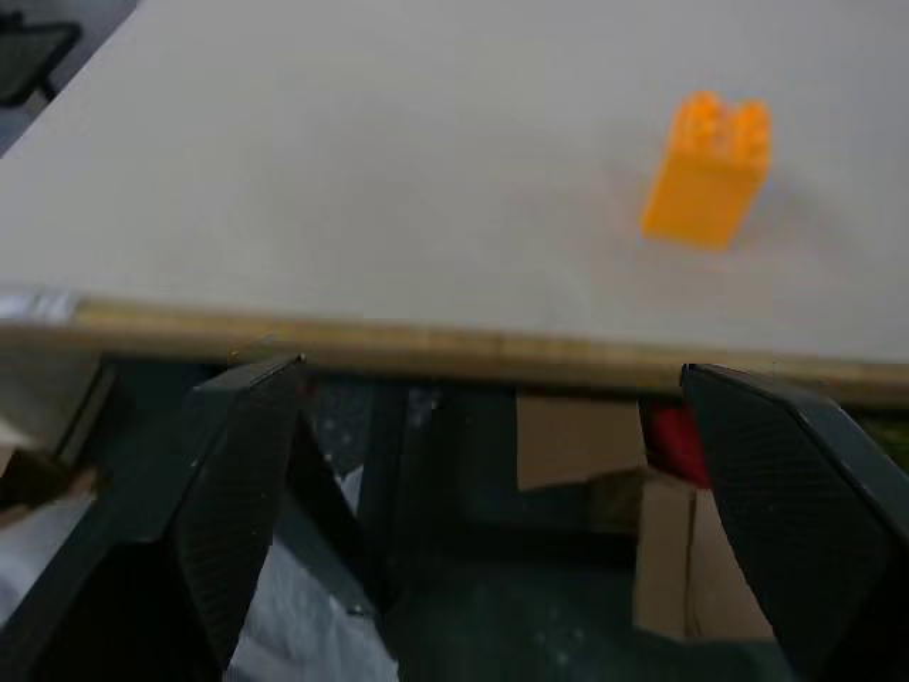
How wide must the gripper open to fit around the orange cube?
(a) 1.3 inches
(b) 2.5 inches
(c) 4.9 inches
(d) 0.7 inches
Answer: (a)
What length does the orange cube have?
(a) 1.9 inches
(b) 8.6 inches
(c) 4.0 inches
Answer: (a)
